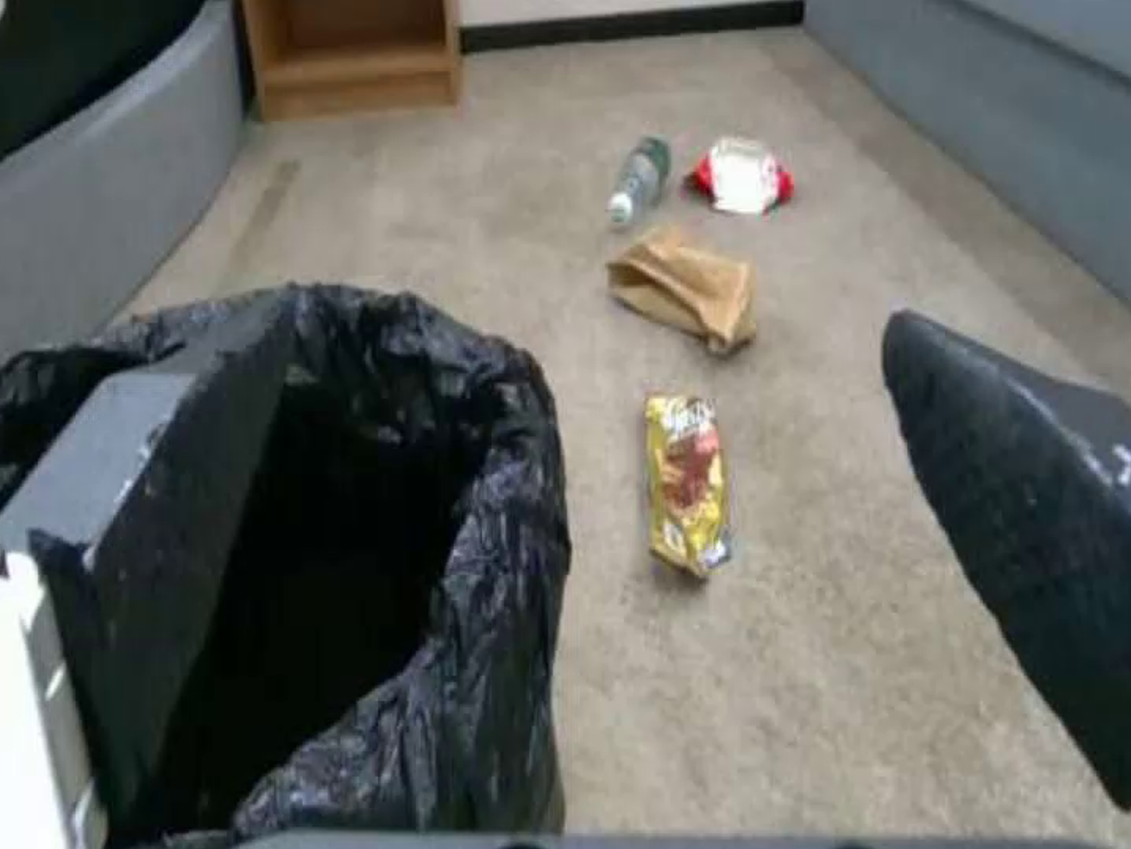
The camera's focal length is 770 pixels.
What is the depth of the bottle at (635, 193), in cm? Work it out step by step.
Actual size ≈ 13.6 cm
Edge pixels: (622, 227), (657, 139)
Size in the image = √((657 − 622)² + (227 − 139)²) = 95 px
Depth = focal length × actual size / size in the image = 770 × 13.6 / 95 = 110.2 cm
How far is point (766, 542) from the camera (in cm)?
64.2
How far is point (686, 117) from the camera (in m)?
1.412
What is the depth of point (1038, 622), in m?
0.097
